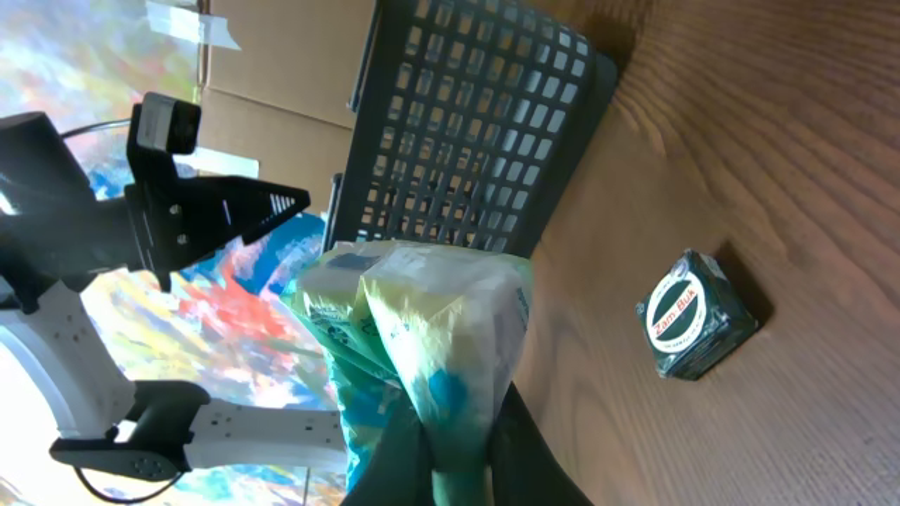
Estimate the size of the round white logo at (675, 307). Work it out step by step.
Real size ≈ 5.6 cm
Edge pixels: (675, 269), (675, 352)
Size in pixels = 352 − 269 = 83 px
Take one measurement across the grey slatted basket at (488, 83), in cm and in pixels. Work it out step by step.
Real size ≈ 27.0 cm
Edge pixels: (359, 113), (580, 157)
Size in pixels = √((580 − 359)² + (157 − 113)²) = 225 px
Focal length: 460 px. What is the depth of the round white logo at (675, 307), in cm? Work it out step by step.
Distance = focal length × real size ÷ size in pixels = 460 × 5.6 ÷ 83 = 31.0 cm
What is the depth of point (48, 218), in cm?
34.6
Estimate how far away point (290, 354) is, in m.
1.266
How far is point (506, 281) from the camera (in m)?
0.080
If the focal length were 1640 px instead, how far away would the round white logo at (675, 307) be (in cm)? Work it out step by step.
Distance = focal length × real size ÷ size in pixels = 1640 × 5.6 ÷ 83 = 110.7 cm
